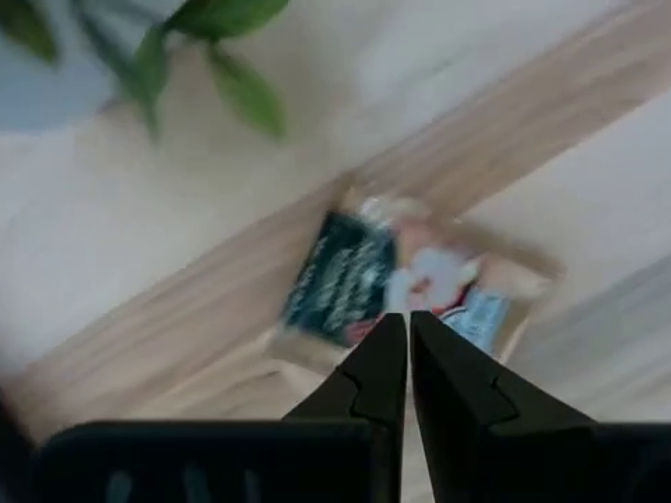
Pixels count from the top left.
The scene depth at the pale beige sachet near (x=406, y=285) is 14.5 centimeters.
Of the two, pixel (x=604, y=380) and pixel (x=392, y=356), the one nearest the camera is pixel (x=392, y=356).
Pixel (x=604, y=380) lies at a distance from the pale beige sachet near (x=406, y=285) of about 7.0 centimeters.
The nearer to the camera, of pixel (x=617, y=363) and pixel (x=113, y=158), is pixel (x=617, y=363).
Pixel (x=281, y=44) lies at roughly 14.0 centimeters from the camera.
Pixel (x=548, y=375) sits 14.0 centimeters from the camera.
